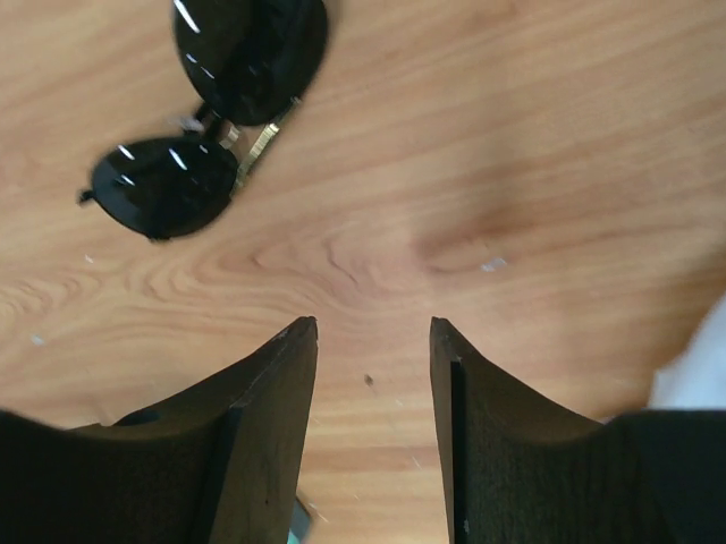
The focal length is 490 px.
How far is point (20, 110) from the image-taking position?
0.881 ft

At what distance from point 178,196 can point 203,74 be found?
5.6cm

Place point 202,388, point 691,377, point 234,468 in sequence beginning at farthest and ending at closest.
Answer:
point 691,377, point 202,388, point 234,468

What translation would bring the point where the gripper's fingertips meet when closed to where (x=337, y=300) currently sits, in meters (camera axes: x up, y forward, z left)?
(0.005, 0.074, 0.014)

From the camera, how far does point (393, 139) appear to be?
193mm

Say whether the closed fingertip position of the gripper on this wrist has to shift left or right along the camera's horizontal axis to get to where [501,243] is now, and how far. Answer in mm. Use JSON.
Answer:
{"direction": "right", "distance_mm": 51}

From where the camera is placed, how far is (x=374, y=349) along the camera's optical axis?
0.731 feet

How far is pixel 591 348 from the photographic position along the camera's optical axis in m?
0.184

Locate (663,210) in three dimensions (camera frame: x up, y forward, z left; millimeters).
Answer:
(21, 161, -104)

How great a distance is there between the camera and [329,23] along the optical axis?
0.190 metres

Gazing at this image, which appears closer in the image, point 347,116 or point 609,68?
point 609,68

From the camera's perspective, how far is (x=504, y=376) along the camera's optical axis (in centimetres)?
9.8

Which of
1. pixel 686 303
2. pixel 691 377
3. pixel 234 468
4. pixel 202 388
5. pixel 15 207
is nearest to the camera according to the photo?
pixel 234 468

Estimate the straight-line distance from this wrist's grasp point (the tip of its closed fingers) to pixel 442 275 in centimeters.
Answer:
6.1

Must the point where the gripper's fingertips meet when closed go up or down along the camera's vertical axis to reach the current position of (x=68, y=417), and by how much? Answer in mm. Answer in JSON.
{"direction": "down", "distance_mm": 77}

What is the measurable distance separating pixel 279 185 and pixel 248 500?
15.9 cm

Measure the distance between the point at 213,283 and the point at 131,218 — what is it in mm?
50

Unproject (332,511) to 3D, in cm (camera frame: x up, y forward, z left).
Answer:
(-12.8, 26.1, 1.6)

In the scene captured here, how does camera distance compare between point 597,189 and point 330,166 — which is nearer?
point 597,189

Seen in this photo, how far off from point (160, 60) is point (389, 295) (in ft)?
0.489

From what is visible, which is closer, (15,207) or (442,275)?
(442,275)

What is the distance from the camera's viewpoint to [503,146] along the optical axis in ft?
0.579

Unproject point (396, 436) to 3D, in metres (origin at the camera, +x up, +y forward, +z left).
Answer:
(-0.078, 0.232, -0.016)

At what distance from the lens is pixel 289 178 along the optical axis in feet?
0.708

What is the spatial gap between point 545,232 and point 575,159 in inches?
1.12

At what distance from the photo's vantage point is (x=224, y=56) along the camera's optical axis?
18.3 centimetres

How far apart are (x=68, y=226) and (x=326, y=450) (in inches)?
7.41
